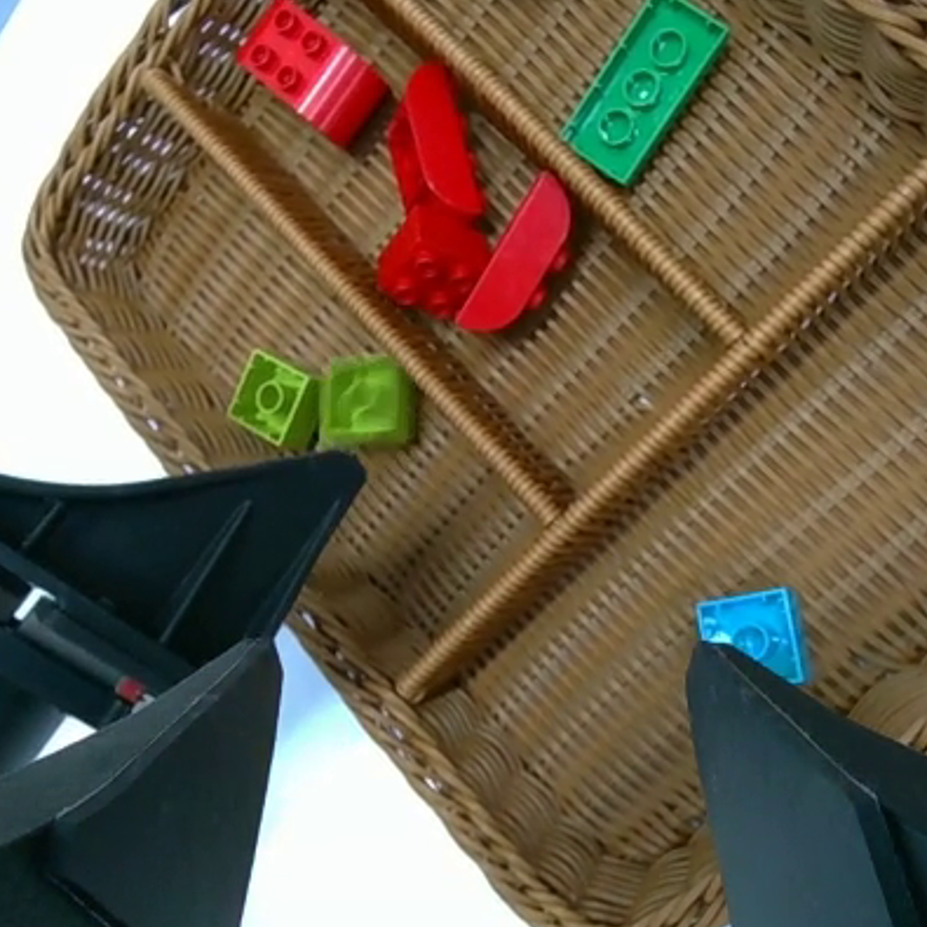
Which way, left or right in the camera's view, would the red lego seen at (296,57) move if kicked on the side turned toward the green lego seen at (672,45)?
left
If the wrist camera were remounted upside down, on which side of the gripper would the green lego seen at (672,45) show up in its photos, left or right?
left
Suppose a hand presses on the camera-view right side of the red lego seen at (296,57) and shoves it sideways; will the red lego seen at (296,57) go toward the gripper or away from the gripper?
away from the gripper
